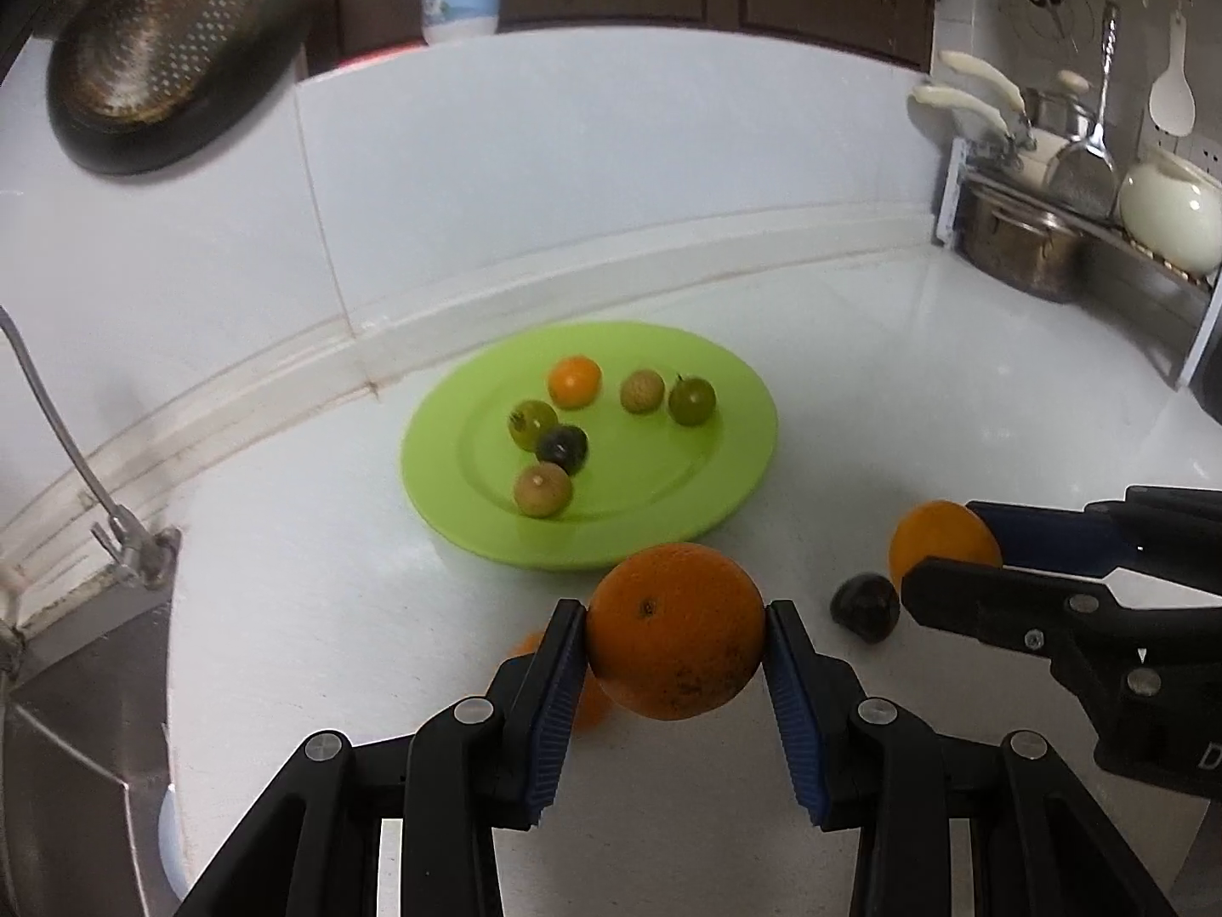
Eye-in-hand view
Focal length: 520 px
Of the two objects, the steel pot located at <1018, 242> and the orange located at <678, 618>, the one with the shorter real length is the orange.
The vertical direction in the picture that takes the orange located at <678, 618> to the steel pot located at <1018, 242> is up.
Left/right direction to push the steel pot located at <1018, 242> to the green plate located at <654, 481>: left.
The side of the image the steel pot located at <1018, 242> must move toward to reach the orange located at <678, 618> is the left.
Vertical direction in the photo, the steel pot located at <1018, 242> to the green plate located at <654, 481>: down.
the depth move for the steel pot located at <1018, 242> to reach the green plate located at <654, 481>, relative to the camera, is closer
Pushing the orange located at <678, 618> to the steel pot located at <1018, 242> moves it, in depth from the camera, farther
